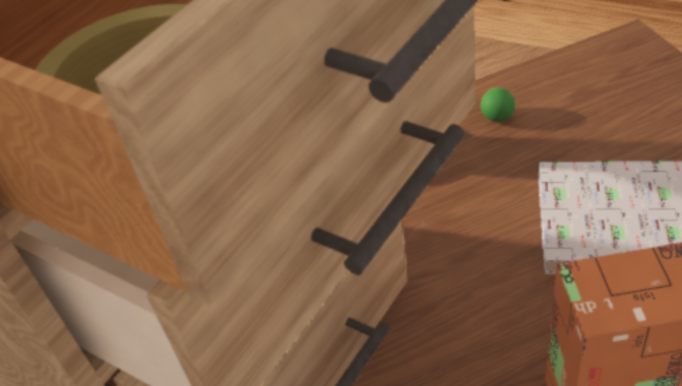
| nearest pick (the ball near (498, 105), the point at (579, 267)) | point at (579, 267) |
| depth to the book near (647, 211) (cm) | 79.3 |
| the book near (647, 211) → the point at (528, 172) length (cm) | 13.8 |
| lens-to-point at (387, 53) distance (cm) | 37.0 |
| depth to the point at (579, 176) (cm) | 83.8 |
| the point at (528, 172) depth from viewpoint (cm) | 87.7 |
